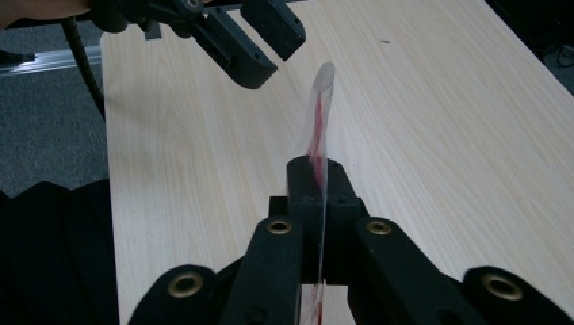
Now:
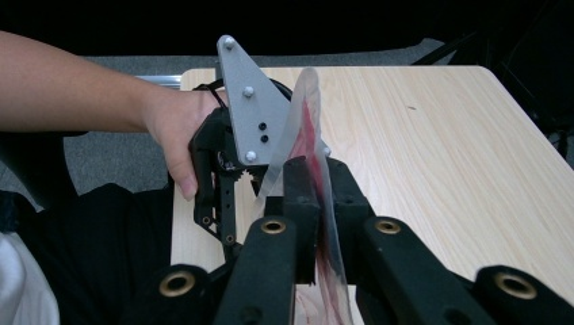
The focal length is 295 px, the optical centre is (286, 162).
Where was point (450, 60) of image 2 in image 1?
out of view
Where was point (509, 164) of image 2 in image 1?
[499, 93]
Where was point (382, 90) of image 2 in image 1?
[349, 24]
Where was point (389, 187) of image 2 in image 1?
[367, 139]
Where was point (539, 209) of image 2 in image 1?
[534, 139]
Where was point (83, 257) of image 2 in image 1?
[14, 278]
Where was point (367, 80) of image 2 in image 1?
[330, 15]
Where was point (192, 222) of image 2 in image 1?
[137, 218]
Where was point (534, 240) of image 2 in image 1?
[531, 175]
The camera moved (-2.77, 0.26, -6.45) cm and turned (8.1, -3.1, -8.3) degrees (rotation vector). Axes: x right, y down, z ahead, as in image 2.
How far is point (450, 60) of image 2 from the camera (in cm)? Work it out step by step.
Same point in image 1: out of view, so can't triangulate
Depth by eye ≈ 145.6 cm
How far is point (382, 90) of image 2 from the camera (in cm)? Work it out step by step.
Same point in image 1: (349, 24)
Lens distortion: small
Corrected for the turn = (349, 24) rotated by (-8.1, 3.1, 8.3) degrees = (378, 81)
Parallax in y = 81 - 90 = -9 px, too small to triangulate
Depth by eye ≈ 51.6 cm
